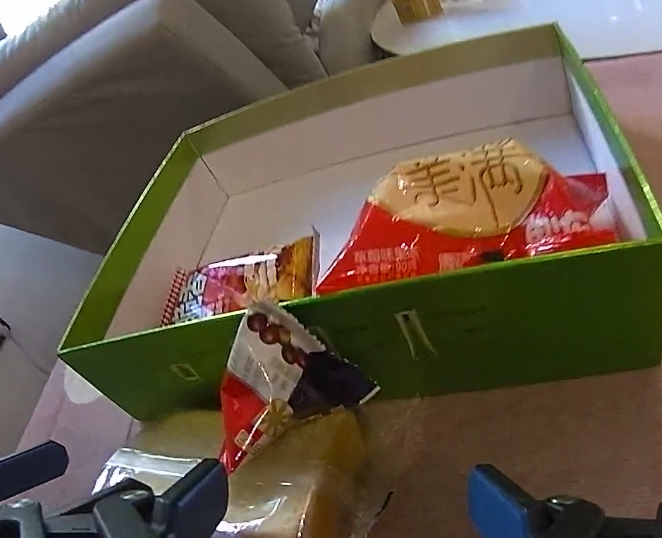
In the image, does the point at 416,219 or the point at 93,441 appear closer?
the point at 416,219

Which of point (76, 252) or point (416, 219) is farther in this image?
point (76, 252)

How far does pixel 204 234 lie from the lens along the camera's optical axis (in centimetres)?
37.3

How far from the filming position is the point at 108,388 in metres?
0.25

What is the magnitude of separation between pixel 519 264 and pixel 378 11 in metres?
0.97

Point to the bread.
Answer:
(286, 512)

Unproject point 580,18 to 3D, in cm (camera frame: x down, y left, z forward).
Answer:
(-37.6, -35.1, 63.6)

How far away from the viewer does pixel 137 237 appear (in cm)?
31.0

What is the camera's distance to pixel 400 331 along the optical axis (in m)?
0.18

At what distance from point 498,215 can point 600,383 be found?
7.7cm

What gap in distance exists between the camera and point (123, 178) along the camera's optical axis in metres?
0.69

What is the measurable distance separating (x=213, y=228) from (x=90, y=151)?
34.5 cm

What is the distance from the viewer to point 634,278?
146 millimetres

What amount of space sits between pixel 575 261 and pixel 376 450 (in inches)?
4.35

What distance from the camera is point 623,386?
0.18m

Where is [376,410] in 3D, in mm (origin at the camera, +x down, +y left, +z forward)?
(60, -19, 217)

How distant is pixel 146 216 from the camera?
0.32 m

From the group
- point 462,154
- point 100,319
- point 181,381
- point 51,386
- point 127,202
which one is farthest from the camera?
point 127,202
